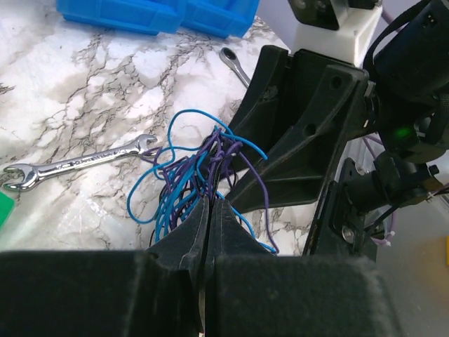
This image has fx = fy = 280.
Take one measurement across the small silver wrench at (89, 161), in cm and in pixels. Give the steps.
Physical span ≈ 12.2 cm
Edge pixels: (23, 177), (149, 147)
Apparent span = √((149 - 23)² + (177 - 147)²) = 130 px
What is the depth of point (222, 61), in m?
0.479
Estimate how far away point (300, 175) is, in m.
0.201
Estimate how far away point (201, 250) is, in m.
0.080
